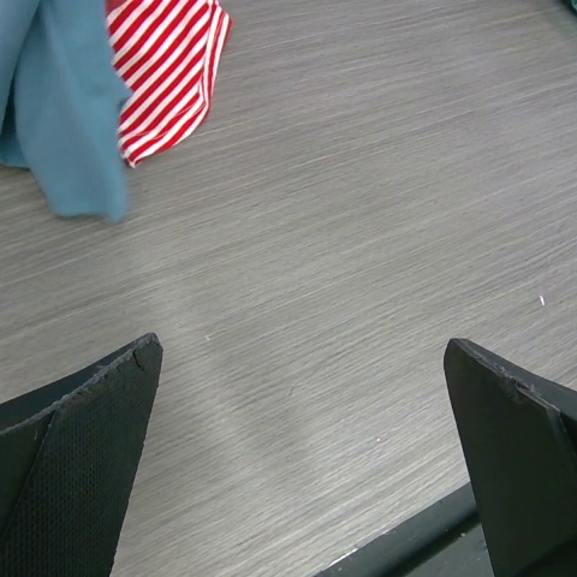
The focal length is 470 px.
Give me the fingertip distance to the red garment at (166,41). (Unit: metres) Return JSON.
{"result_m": 0.302}

